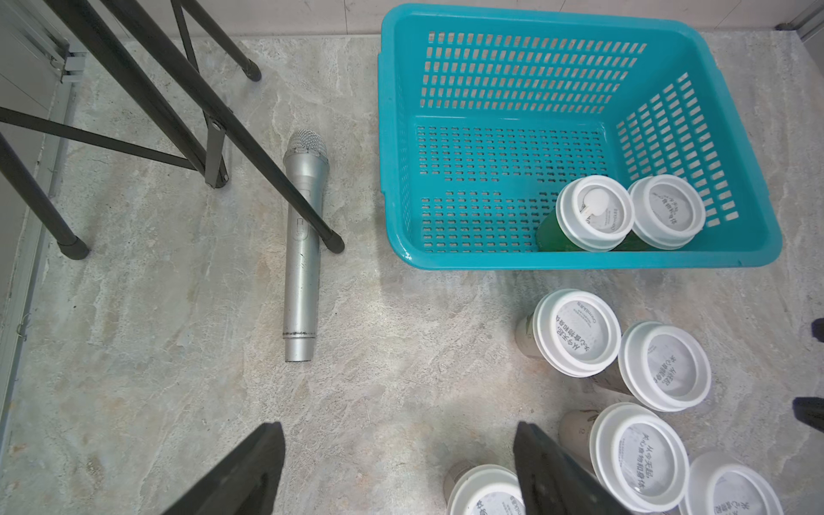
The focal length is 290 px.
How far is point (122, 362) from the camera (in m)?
0.278
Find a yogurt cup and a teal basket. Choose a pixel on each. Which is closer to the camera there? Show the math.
Yogurt cup: at (571, 331), depth ~ 25.5 cm
Teal basket: at (525, 101), depth ~ 36.6 cm
Depths: 25.5 < 36.6
Closer to the camera: yogurt cup
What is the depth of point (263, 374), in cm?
28.5
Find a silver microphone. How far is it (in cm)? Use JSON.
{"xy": [304, 158], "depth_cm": 30.3}
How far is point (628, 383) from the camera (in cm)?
25.3
